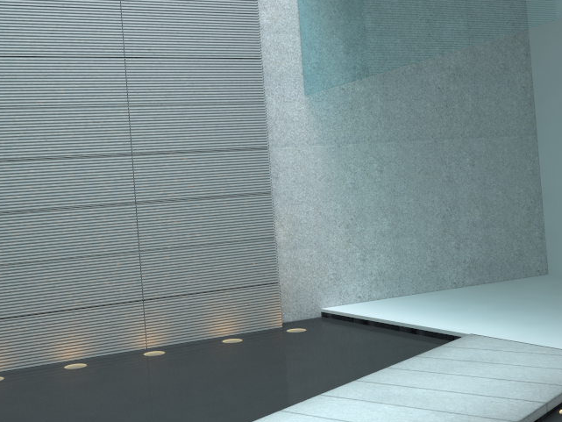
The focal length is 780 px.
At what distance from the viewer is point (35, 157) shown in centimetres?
459

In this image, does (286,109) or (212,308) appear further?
(286,109)

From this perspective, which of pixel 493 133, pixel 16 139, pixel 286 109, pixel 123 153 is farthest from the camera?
pixel 493 133

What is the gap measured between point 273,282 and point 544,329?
1773 millimetres

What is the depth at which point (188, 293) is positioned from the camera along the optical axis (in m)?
5.06

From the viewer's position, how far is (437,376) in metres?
3.49

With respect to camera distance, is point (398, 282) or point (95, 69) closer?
point (95, 69)

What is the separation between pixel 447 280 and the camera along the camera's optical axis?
20.9 ft

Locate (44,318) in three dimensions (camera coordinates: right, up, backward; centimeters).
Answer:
(-142, -65, -460)

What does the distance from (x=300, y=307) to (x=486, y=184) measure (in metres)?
2.01

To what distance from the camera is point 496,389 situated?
3.22 m

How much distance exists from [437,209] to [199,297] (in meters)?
2.25

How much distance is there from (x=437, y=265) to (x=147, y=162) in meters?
2.61

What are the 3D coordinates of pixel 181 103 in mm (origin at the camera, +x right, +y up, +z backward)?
(-657, 710, -5064)

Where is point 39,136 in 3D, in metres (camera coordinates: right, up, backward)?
(-1.47, 0.45, -4.60)

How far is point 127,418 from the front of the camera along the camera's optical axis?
3315 mm

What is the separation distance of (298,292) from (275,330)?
462 mm

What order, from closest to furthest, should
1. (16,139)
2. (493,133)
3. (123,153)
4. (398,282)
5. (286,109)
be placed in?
1. (16,139)
2. (123,153)
3. (286,109)
4. (398,282)
5. (493,133)

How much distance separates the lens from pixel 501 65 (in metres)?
6.70

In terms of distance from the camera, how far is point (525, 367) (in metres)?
3.58

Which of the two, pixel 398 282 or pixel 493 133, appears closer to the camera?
pixel 398 282

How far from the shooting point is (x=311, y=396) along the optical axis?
3.51m

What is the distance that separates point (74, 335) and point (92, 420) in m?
1.44
